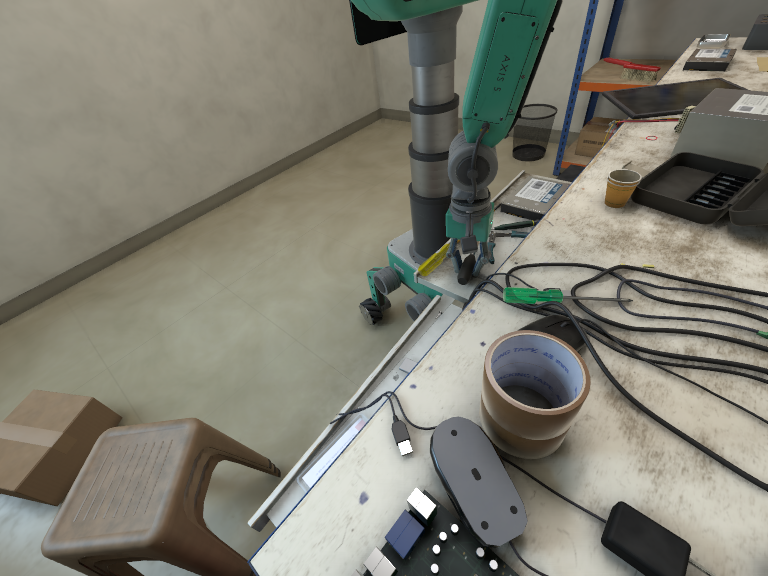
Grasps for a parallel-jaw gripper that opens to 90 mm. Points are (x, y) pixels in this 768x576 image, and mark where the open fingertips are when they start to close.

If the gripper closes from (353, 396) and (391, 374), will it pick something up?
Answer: No

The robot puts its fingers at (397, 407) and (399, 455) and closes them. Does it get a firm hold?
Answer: No

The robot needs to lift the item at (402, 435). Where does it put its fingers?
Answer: [[382, 439], [416, 425]]

